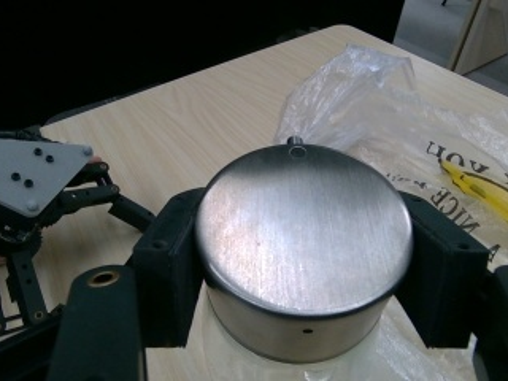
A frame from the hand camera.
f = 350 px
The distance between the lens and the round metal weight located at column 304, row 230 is 2.9 inches.
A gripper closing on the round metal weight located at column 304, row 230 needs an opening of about 1.7 inches.
